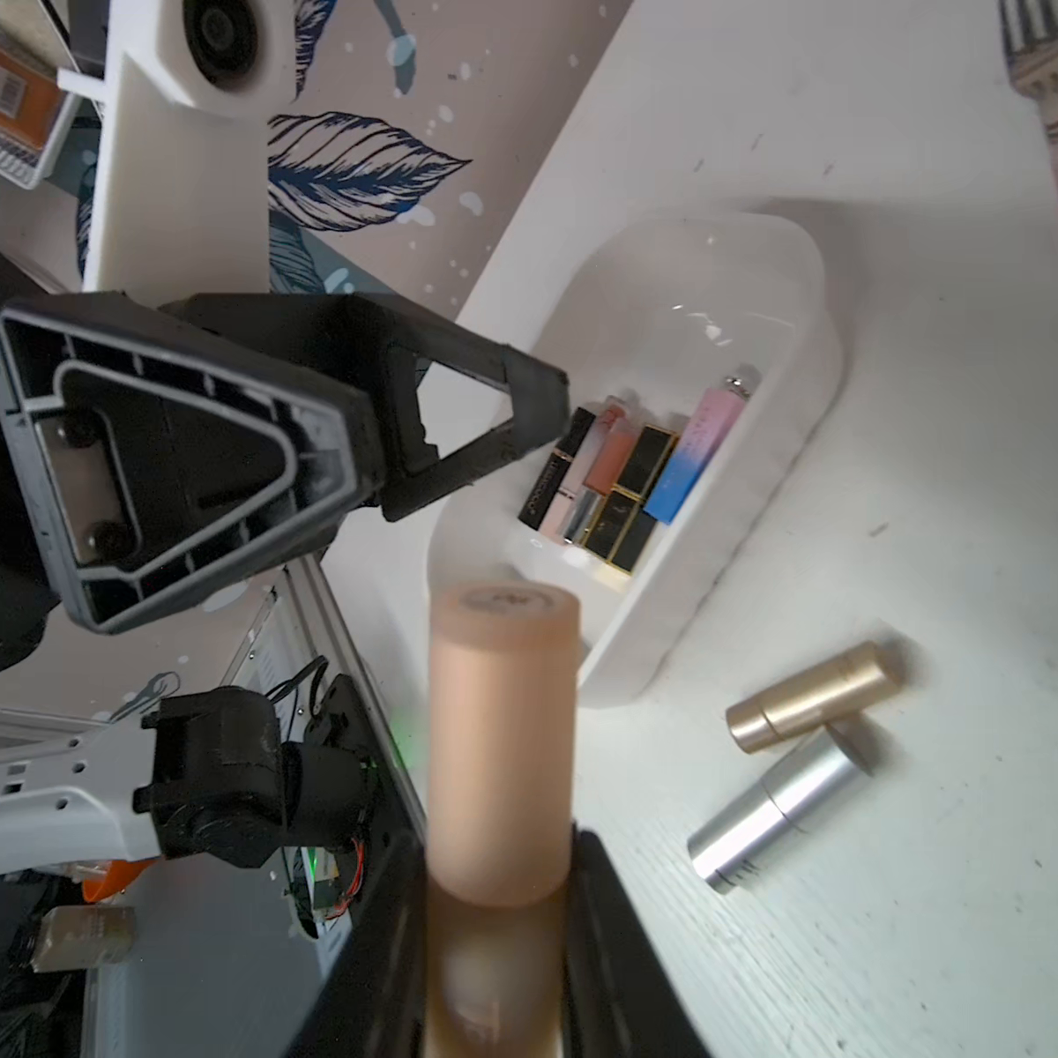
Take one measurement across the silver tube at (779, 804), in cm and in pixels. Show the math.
Actual size: about 7.6 cm
Edge pixels: (699, 875), (848, 744)
Apparent size = sqrt((848 - 699)^2 + (875 - 744)^2) = 198 px
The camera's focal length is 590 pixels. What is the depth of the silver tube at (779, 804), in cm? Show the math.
Depth = focal length * actual size / apparent size = 590 * 7.6 / 198 = 22.6 cm
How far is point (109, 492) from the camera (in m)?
0.123
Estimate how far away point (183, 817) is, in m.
0.331
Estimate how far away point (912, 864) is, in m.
0.208
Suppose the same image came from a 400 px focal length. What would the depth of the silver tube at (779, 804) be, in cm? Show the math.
Depth = focal length * actual size / apparent size = 400 * 7.6 / 198 = 15.4 cm
